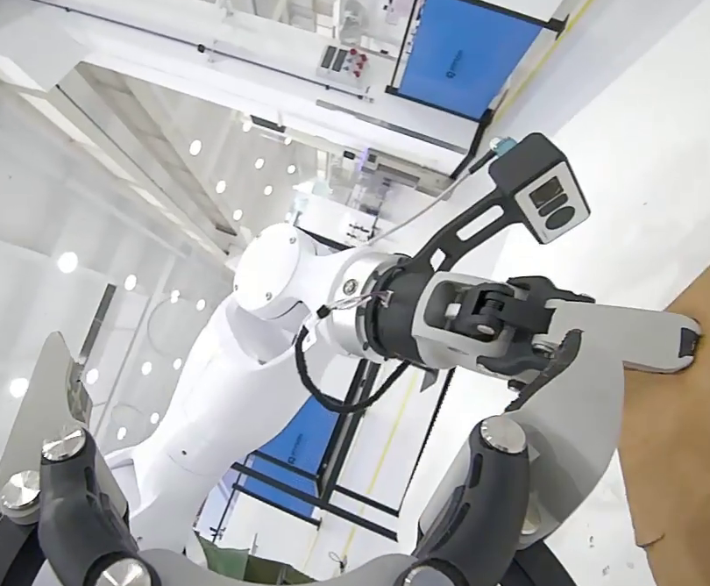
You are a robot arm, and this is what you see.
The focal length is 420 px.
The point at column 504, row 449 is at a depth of 77 millimetres.
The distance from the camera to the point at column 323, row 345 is 296 millimetres.
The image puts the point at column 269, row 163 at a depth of 5527 millimetres.
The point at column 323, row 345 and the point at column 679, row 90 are 349 millimetres apart.
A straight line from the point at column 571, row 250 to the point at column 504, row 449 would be 400 millimetres long.
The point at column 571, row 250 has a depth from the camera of 429 millimetres.
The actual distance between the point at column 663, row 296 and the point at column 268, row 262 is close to 266 millimetres.
